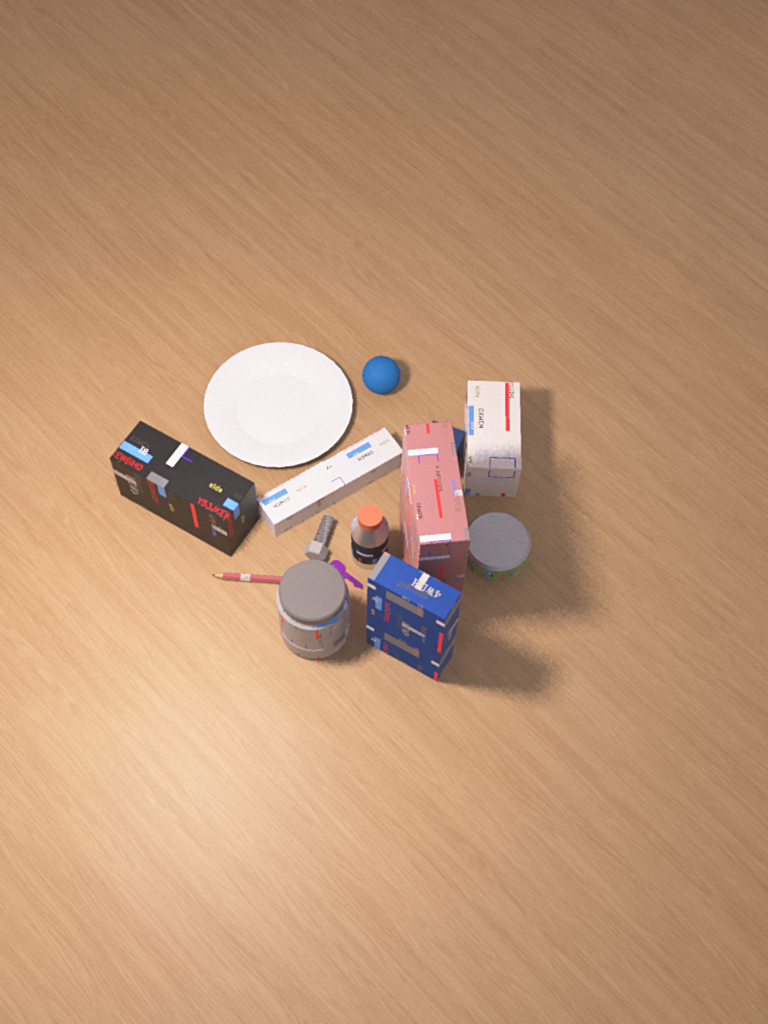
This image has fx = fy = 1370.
Question: Between the can at 498,545 and the box at 433,504, what's the distance? Reply in plain English.
Answer: Going straight from the can at 498,545 to the box at 433,504 covers 0.2 metres.

Question: Is the can at 498,545 less than 0.71 metres from the camera?
Answer: no

Question: What's the depth of the point at 302,373 in this frame? Reply in plain English.
Answer: The camera is separated from the point at 302,373 by 1.9 metres.

